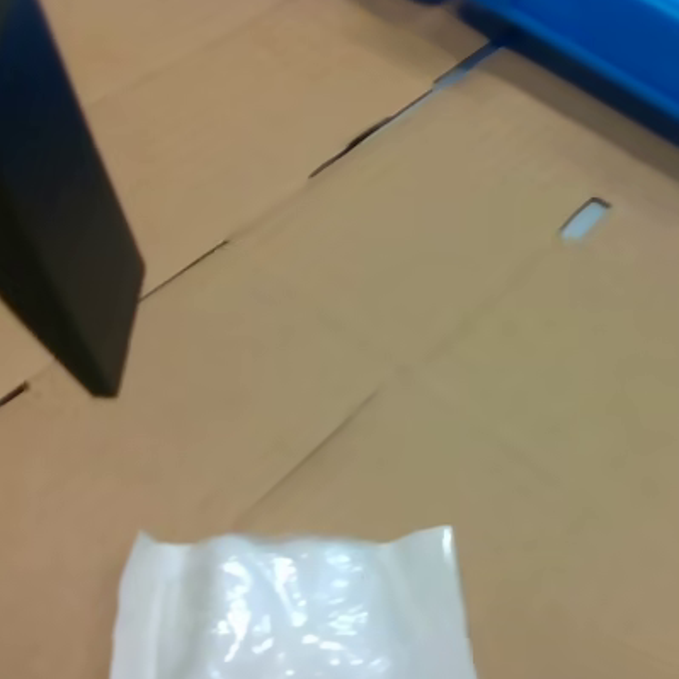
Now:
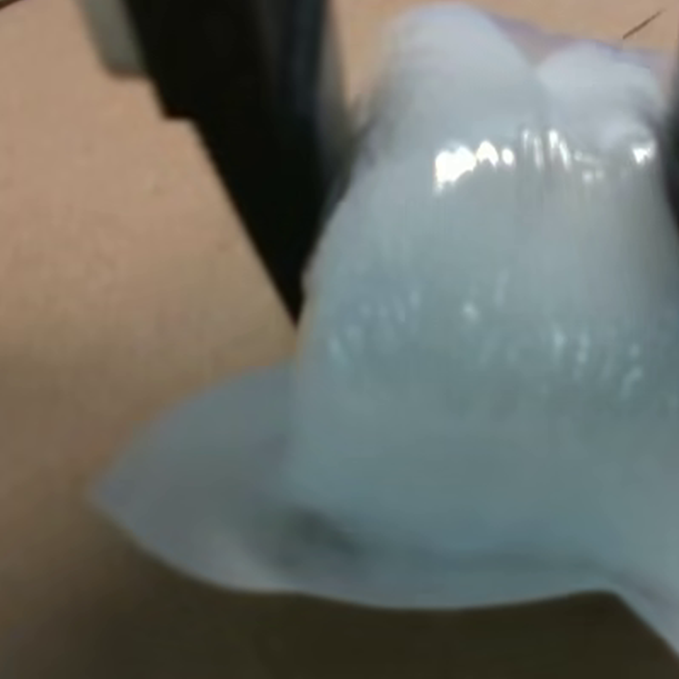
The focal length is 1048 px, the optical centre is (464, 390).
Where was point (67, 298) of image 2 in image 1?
[39, 626]
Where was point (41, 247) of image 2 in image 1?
[24, 593]
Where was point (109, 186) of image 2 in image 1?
[58, 547]
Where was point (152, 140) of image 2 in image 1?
[81, 511]
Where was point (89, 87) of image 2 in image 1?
[45, 474]
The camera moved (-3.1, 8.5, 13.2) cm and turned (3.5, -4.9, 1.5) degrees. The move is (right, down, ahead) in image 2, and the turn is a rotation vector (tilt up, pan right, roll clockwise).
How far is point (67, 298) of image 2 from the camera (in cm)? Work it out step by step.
In image 1: (39, 626)
Lens distortion: small
Corrected for the turn = (39, 626) rotated by (-3.5, 4.9, -1.5) degrees = (141, 696)
Disparity in y = 696 − 298 = 398 px
Pixels from centre = 696 − 390 = 306 px
Depth = (focal length × move down − pixels from centre × move ahead) / disparity = (1048 × 8.5 − 306 × 13.2) / 398 = (8908 − 4039.2) / 398 = 4868.8 / 398 = 12.2 cm
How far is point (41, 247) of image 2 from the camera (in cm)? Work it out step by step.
In image 1: (24, 593)
Lens distortion: small
Corrected for the turn = (24, 593) rotated by (-3.5, 4.9, -1.5) degrees = (127, 663)
Disparity in y = 663 − 247 = 416 px
Pixels from centre = 663 − 390 = 273 px
Depth = (focal length × move down − pixels from centre × move ahead) / disparity = (1048 × 8.5 − 273 × 13.2) / 416 = (8908 − 3603.6) / 416 = 5304.4 / 416 = 12.8 cm
